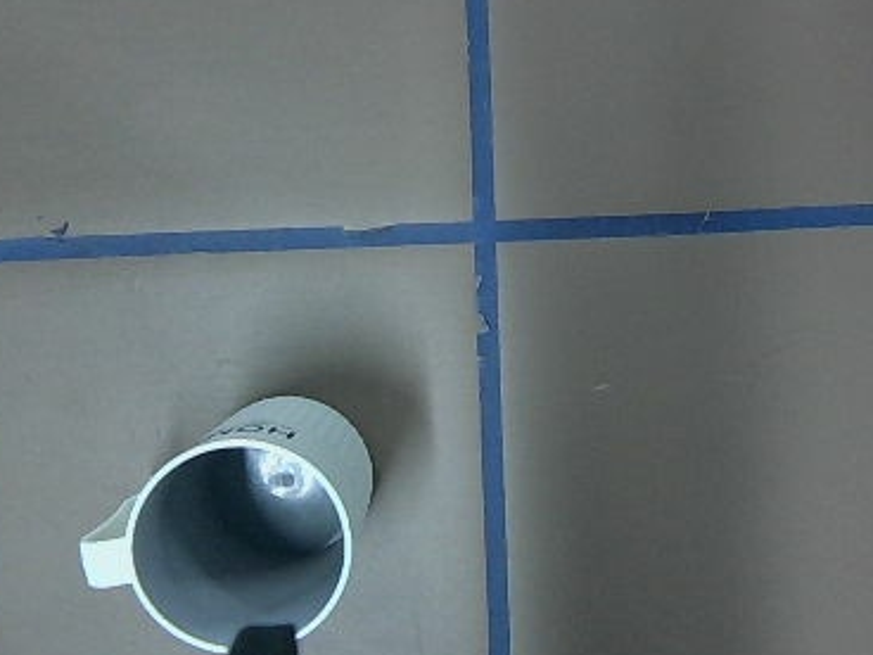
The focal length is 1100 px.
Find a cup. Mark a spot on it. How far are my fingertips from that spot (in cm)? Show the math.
Where the fingertips would meet: at (625, 653), depth ≈ 16.0 cm
Cup: at (236, 537), depth ≈ 50.0 cm
Forward = object depth - fingertip depth = 50.0 - 16.0 = 34.0 cm
Right of the fingertips ≈ -15.1 cm
Down from the fingertips ≈ 6.9 cm
Straight-line distance = √(forward² + right² + down²) = √(34.0² + (-15.1)² + 6.9²) = 37.8 cm
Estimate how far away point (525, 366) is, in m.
0.50
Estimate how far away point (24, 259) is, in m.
0.49
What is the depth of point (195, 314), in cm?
49.6
